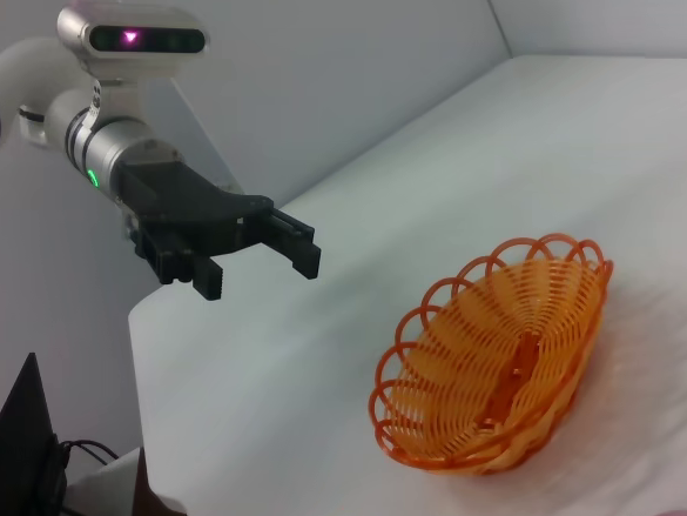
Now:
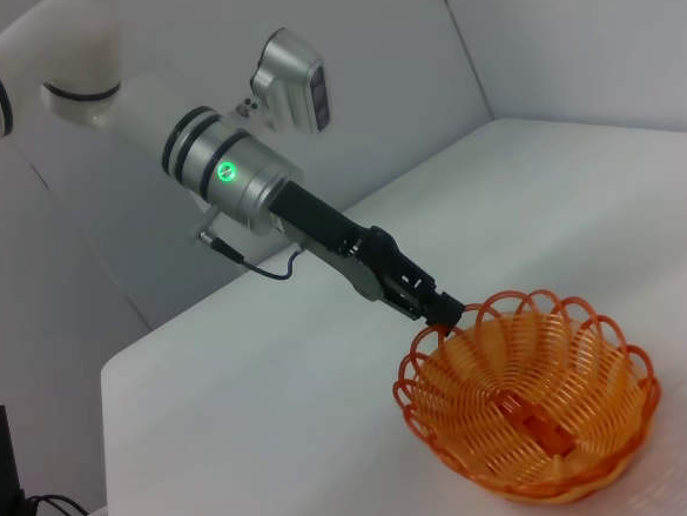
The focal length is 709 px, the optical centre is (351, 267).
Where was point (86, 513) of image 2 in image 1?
[116, 456]
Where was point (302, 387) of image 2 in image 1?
[326, 322]
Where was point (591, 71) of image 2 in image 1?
[613, 1]
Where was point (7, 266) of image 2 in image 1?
[30, 218]
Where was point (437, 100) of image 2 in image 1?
[455, 39]
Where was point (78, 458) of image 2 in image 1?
[107, 405]
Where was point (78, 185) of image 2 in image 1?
hidden
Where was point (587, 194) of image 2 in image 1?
[610, 126]
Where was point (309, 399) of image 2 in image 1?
[334, 333]
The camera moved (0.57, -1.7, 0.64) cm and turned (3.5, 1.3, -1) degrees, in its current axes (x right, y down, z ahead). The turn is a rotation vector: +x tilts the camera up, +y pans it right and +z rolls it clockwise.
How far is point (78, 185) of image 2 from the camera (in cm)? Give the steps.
In image 1: hidden, so can't triangulate
Depth ≈ 113.4 cm
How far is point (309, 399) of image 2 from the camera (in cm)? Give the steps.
In image 1: (334, 333)
Lens distortion: small
Corrected for the turn = (334, 333) rotated by (-3.5, -1.3, 1) degrees = (316, 377)
Parallax in y = 377 - 399 = -22 px
Pixels from centre = 377 - 267 = 110 px
Depth = (focal length × move down - pixels from centre × move ahead) / parallax = (709 × (-1.7) - 110 × 0.64) / (-22) = (-1205.3 - 70.4) / (-22) = -1275.7 / (-22) = 58.0 cm
